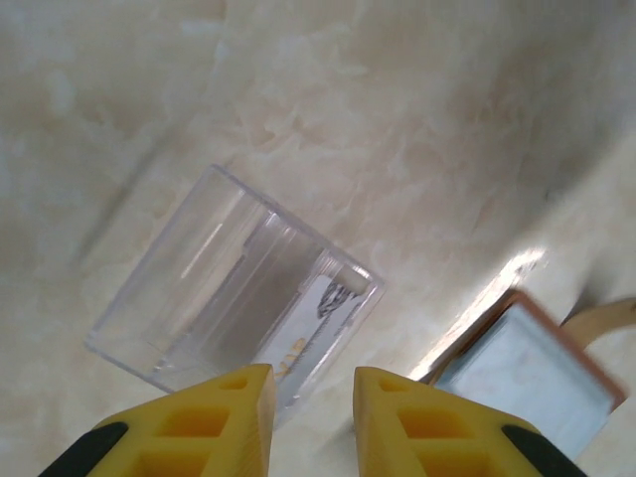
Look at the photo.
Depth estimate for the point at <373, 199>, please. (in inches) 9.5 in
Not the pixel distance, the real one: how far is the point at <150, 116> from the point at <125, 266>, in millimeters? 91 mm
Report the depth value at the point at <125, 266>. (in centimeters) 23.6 cm
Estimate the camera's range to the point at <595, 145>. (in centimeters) 24.7 cm
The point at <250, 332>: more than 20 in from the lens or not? no
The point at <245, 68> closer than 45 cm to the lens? yes
